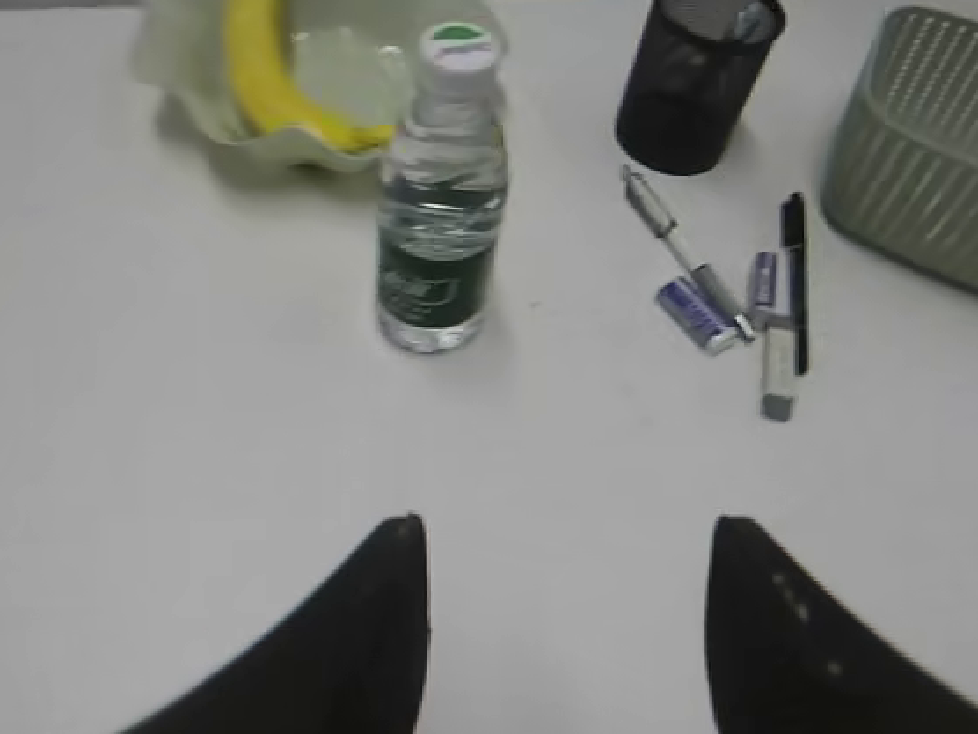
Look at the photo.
(1) On the horizontal interval spanning the centers of the banana and the bottle @ x=447, y=162, which end, left or right, is the banana at?
Solution: left
(2) To move the bottle @ x=447, y=162 onto the spot of the banana by the shortest path, which way does it go in the image, left or right?
Solution: left
